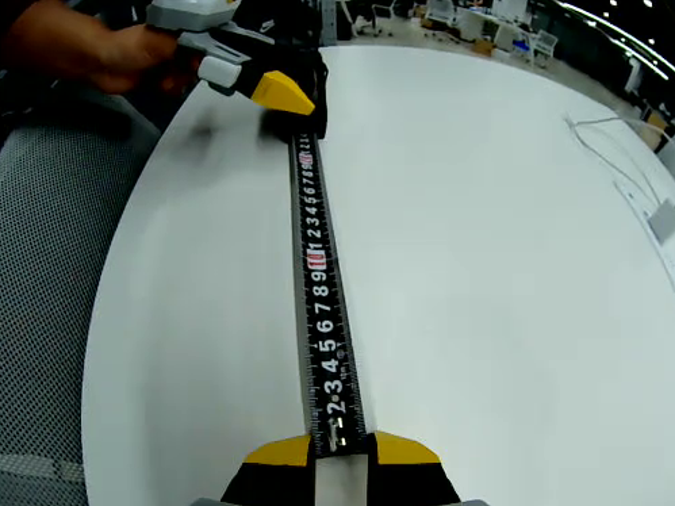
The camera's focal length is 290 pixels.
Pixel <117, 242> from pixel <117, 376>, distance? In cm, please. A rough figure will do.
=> 12
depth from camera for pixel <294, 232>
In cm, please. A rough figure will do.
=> 18
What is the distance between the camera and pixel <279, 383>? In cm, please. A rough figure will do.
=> 13
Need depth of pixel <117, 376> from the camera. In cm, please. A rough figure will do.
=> 13
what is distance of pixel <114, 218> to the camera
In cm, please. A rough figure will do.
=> 23
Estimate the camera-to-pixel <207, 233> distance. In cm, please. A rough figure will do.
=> 19
